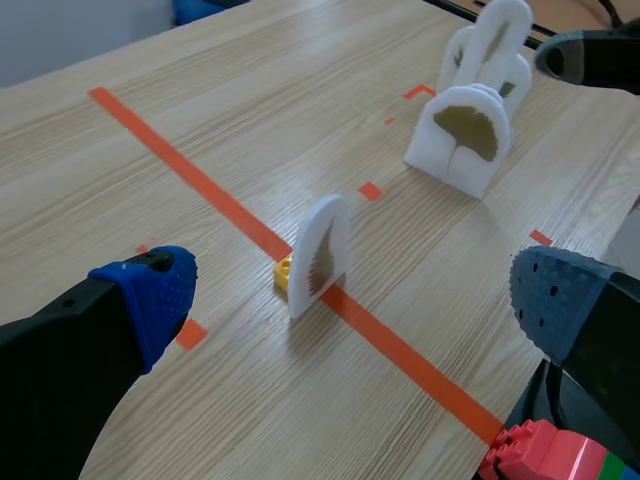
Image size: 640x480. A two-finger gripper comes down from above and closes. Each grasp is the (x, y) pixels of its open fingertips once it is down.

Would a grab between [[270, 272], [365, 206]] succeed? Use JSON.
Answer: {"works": true}

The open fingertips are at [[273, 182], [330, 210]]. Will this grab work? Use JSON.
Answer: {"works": false, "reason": "finger_hits_object"}

